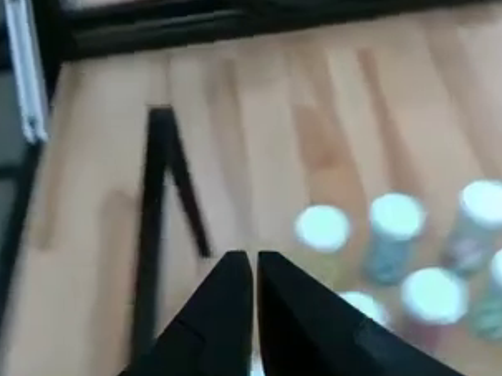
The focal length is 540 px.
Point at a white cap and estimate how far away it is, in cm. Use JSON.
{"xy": [433, 289], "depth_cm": 25.3}
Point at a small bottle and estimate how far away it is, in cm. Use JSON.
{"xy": [396, 211], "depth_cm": 28.2}
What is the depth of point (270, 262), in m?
0.098
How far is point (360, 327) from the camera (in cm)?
7.3
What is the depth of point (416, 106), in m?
0.468
